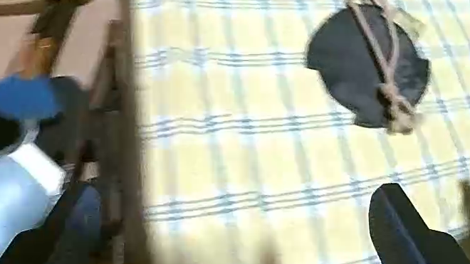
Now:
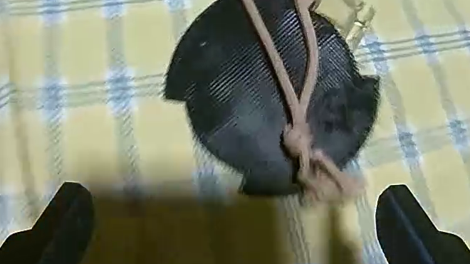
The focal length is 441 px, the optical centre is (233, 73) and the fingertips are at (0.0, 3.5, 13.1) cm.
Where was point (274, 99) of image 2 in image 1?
[372, 69]
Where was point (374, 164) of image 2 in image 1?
[425, 112]
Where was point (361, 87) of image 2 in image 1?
[420, 65]
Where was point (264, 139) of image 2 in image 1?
[367, 92]
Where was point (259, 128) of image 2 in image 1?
[364, 85]
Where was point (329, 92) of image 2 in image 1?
[403, 66]
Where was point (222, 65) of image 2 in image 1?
[341, 49]
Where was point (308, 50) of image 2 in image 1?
[392, 42]
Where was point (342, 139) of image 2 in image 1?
[411, 93]
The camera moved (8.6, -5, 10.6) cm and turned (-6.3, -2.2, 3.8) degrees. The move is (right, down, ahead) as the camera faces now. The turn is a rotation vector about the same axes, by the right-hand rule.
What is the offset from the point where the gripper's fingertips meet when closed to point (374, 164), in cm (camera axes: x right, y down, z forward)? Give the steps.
Same point in image 1: (425, 112)
Lens distortion: significant, but it mostly cancels in the depth
Without the rotation = (425, 112) rotated by (6.3, 2.2, -3.8) degrees = (446, 50)
Shift in y = 50 - 164 = -114 px
Pixels from centre = 50 - 73 = -23 px
Depth = (focal length * move down - pixels from centre * move ahead) / shift = (441 * (-5) - (-23) * 10.6) / (-114) = (-2205 - (-243.8)) / (-114) = -1961.2 / (-114) = 17.2 cm
Right of the camera ~ 5.8 cm
Down from the camera ~ 3.7 cm
Offset = (right, down, depth) - fingertips = (5.8, 3.7, 17.2) - (0.0, 3.5, 13.1) = (5.8, 0.2, 4.1) cm
Between the fingers? no
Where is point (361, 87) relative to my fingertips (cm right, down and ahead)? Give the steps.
Same point in image 1: (420, 65)
Lens distortion: significant, but it mostly cancels in the depth
Without the rotation = (420, 65) rotated by (6.3, 2.2, -3.8) degrees = (440, 2)
Shift in y = 2 - 87 = -85 px
Pixels from centre = 2 - 73 = -71 px
Depth = (focal length * move down - pixels from centre * move ahead) / shift = (441 * (-5) - (-71) * 10.6) / (-85) = (-2205 - (-752.6)) / (-85) = -1452.4 / (-85) = 17.1 cm
Right of the camera = (x - centre x) * depth / focal length = (361 - 233) * 17.1 / 441 = 5.0 cm
Down from the camera = (y - centre y) * depth / focal length = (87 - 73) * 17.1 / 441 = 0.5 cm
Offset = (right, down, depth) - fingertips = (5.0, 0.5, 17.1) - (0.0, 3.5, 13.1) = (5.0, -3.0, 4.0) cm
Between the fingers? no
